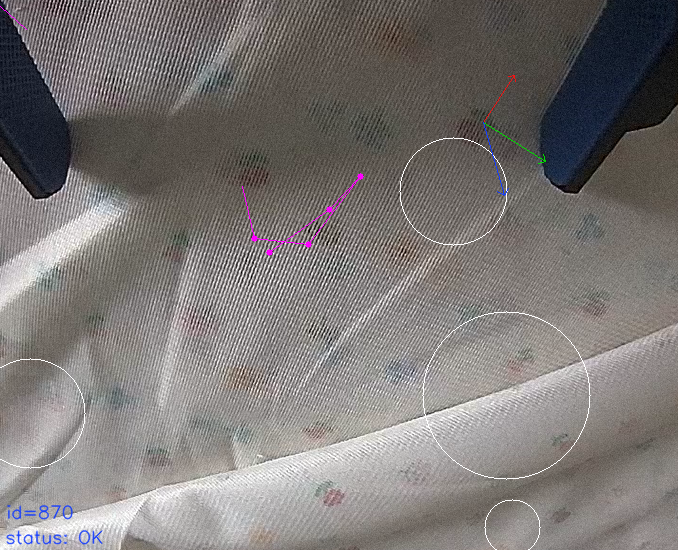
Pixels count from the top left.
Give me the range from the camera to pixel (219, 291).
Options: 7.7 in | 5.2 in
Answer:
5.2 in
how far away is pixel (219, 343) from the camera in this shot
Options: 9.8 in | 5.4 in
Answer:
5.4 in
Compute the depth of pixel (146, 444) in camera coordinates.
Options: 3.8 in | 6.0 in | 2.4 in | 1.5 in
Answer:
6.0 in
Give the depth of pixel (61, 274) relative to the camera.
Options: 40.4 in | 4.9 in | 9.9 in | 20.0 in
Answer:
4.9 in
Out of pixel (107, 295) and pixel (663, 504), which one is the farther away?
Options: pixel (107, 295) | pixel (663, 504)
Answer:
pixel (663, 504)
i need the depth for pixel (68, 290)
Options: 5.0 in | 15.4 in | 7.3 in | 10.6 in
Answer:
5.0 in
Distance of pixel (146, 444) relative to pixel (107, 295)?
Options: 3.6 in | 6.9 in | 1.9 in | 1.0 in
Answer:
1.9 in
